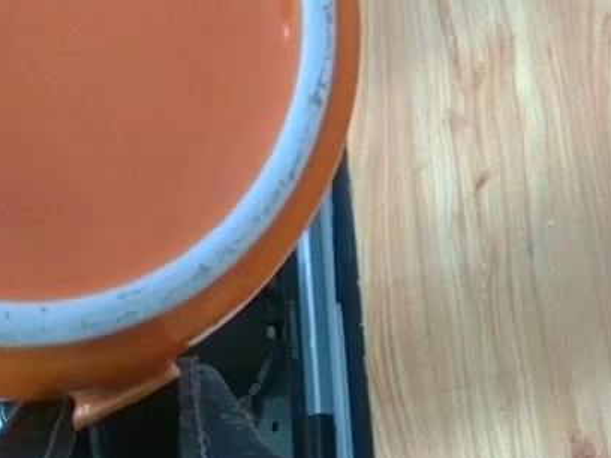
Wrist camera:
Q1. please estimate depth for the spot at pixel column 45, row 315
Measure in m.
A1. The depth of the spot at pixel column 45, row 315 is 0.098 m.

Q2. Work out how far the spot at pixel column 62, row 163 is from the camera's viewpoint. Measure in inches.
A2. The distance from the camera to the spot at pixel column 62, row 163 is 3.9 in.

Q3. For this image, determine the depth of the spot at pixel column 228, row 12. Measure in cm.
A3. The estimated depth of the spot at pixel column 228, row 12 from the camera is 11.0 cm.

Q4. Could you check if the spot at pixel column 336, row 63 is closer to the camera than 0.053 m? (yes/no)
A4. No.

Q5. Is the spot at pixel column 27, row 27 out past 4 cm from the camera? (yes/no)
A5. Yes.

